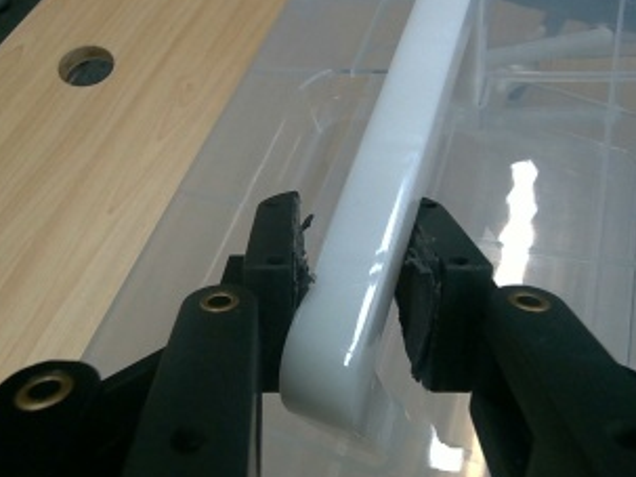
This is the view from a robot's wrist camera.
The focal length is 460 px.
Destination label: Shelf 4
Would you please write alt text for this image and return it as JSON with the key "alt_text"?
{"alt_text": "Black robot gripper jaws on either side of a glossy white bar above clear plastic, next to a wood-grain surface."}

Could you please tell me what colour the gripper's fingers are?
The gripper's fingers are black.

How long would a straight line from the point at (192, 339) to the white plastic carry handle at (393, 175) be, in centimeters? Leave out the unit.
5.5

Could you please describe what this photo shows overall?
A black two-fingered gripper is positioned with its jaws on either side of a long, glossy white bar with a rounded end. Beneath the bar is a clear plastic surface that reflects bright light, and a light wood-grain surface with a round hole is visible on the left.

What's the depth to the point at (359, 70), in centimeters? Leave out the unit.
42.8

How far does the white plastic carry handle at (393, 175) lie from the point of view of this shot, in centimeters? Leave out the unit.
9.9

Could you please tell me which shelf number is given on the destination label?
The destination label gives shelf number 4.

